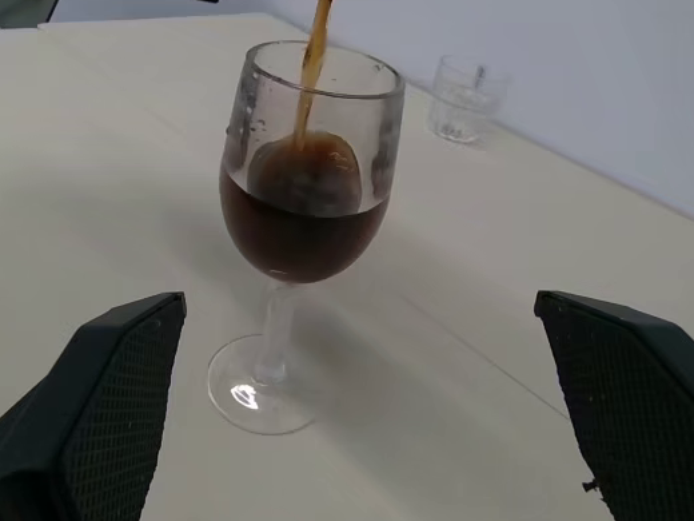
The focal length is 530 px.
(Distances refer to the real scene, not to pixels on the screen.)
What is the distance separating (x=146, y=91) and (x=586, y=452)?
1.963 ft

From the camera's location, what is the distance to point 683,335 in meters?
0.08

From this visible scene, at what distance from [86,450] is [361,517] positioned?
0.707 feet

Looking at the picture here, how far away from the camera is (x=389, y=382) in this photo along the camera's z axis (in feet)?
1.05

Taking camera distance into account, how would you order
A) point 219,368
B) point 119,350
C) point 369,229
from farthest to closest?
point 219,368 > point 369,229 > point 119,350

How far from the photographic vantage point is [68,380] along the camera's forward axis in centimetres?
6.3

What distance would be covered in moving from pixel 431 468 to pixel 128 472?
23.5 centimetres

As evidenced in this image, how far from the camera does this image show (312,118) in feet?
0.61

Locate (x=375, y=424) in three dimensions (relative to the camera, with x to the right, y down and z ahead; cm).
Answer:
(1.5, 9.1, 29.4)

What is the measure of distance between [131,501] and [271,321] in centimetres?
20.3

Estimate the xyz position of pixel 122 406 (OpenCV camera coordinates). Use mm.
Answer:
(-31, 20, 69)

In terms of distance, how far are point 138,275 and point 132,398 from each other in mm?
280

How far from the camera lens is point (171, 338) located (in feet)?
0.31

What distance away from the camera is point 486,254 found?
0.47 meters

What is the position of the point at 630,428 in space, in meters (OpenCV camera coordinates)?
(0.040, 0.024, 0.078)

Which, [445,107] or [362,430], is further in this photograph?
[445,107]

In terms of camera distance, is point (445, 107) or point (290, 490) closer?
point (290, 490)

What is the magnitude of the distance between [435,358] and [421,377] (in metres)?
0.02

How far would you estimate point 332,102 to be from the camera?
185 millimetres

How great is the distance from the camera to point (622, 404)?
3.14 inches

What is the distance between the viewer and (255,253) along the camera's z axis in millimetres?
214

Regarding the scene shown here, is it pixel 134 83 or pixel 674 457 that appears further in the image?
pixel 134 83

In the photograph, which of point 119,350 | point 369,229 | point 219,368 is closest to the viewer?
point 119,350
